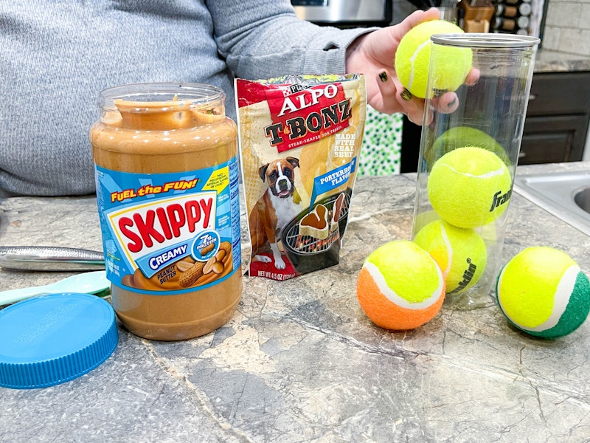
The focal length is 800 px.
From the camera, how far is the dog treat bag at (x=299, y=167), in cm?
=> 66.2 cm
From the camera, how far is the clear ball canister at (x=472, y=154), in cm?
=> 60.0 cm
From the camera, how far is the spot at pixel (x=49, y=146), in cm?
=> 83.5 cm
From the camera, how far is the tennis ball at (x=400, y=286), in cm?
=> 57.1 cm
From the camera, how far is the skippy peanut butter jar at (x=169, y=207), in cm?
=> 54.7 cm
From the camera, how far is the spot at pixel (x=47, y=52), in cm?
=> 81.3 cm
